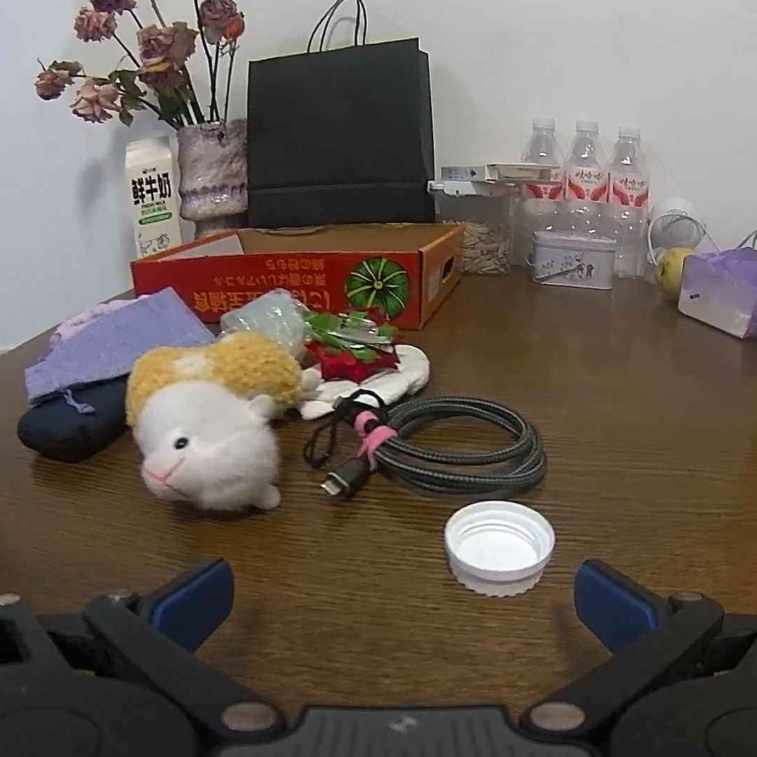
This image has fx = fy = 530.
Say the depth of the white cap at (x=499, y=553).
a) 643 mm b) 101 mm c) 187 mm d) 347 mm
c)
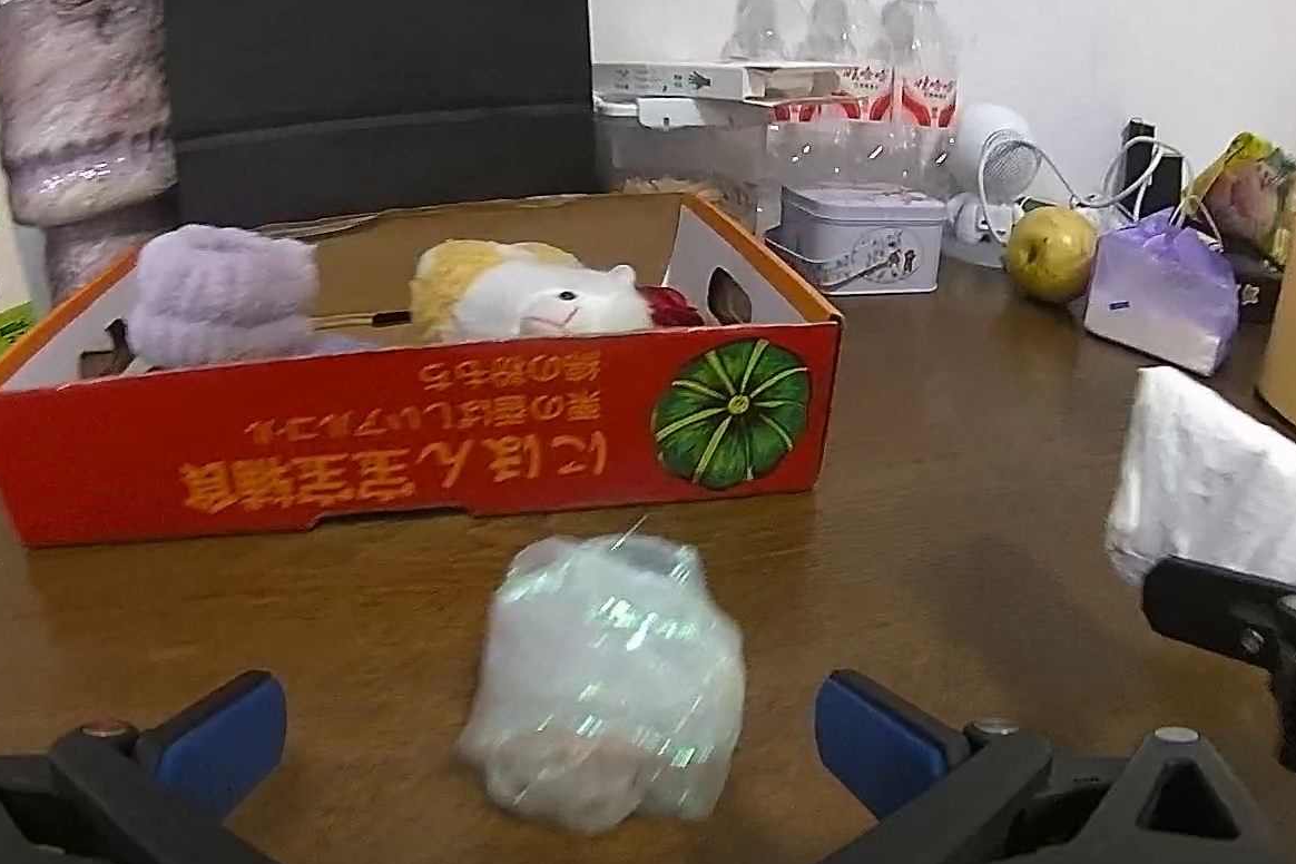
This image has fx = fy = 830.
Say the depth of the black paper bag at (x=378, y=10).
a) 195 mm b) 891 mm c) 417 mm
c)
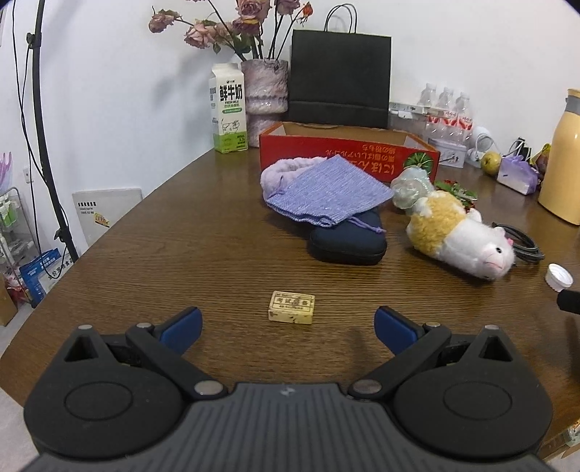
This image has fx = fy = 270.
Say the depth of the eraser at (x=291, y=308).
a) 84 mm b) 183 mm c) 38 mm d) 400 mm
b)
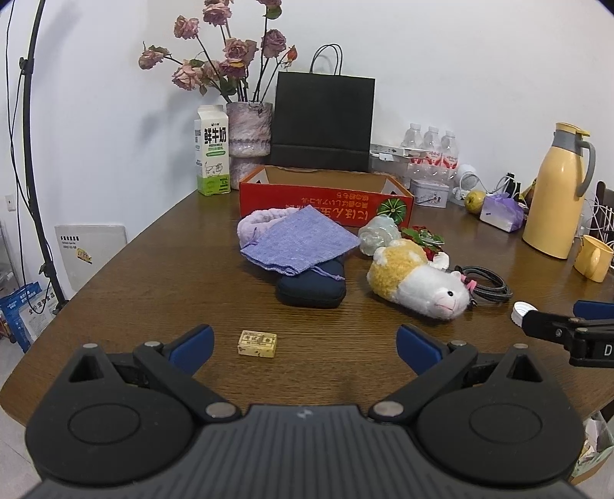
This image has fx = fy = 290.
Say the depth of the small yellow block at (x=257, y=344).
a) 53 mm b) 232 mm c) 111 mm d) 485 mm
b)
